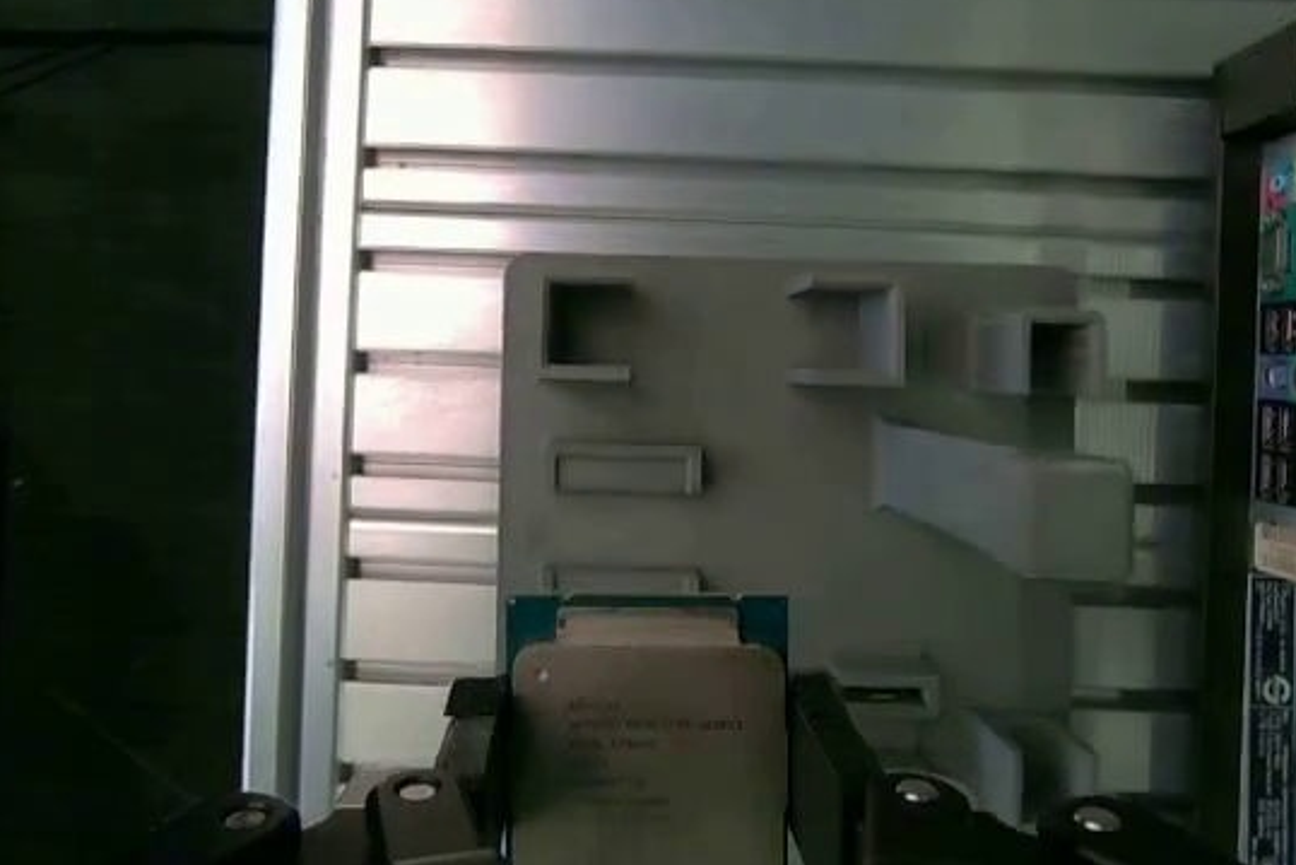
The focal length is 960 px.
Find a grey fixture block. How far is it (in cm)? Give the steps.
Pixel: (1051, 512)
Opposite edges: (993, 556), (1012, 447)
Span in pixels = √((1012 - 993)² + (556 - 447)²) = 111 px
True span ≈ 2.7 cm
Distance = focal length × true span / span in pixels = 960 × 2.7 / 111 = 23.4 cm
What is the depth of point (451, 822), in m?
0.10
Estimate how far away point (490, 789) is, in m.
0.13
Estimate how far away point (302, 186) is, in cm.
37.1
